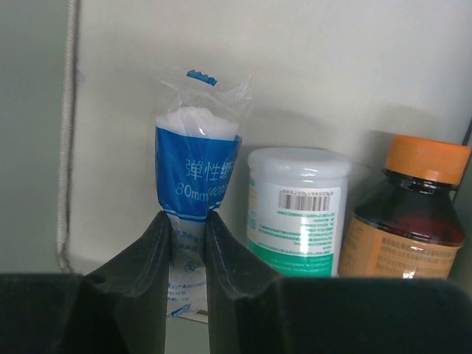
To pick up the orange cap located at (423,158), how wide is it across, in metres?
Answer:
0.016 metres
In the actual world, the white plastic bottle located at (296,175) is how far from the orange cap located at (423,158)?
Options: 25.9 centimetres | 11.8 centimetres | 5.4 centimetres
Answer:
5.4 centimetres
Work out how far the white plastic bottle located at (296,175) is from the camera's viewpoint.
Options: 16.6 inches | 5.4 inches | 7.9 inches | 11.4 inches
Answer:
5.4 inches
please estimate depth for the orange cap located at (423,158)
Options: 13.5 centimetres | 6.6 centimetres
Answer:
13.5 centimetres
